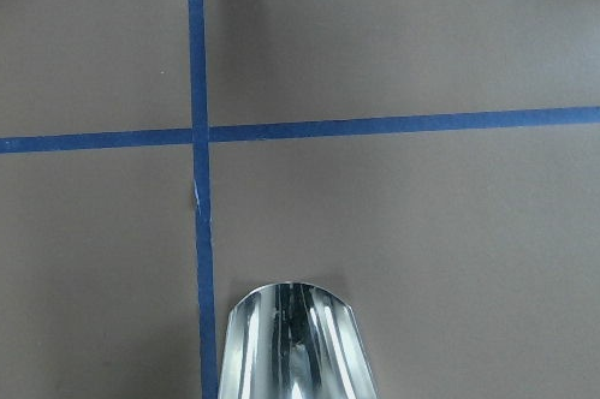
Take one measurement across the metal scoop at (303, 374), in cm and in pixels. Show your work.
True span: about 8.6 cm
Edges: (220, 374), (372, 374)
Apparent span = 372 - 220 = 152 px
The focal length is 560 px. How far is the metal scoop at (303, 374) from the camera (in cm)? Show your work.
Depth = focal length * true span / apparent span = 560 * 8.6 / 152 = 31.7 cm
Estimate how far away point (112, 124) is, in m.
0.353
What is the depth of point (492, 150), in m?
0.342
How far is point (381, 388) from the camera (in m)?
0.334
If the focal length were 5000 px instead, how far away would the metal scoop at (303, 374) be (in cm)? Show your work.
Depth = focal length * true span / apparent span = 5000 * 8.6 / 152 = 282.9 cm
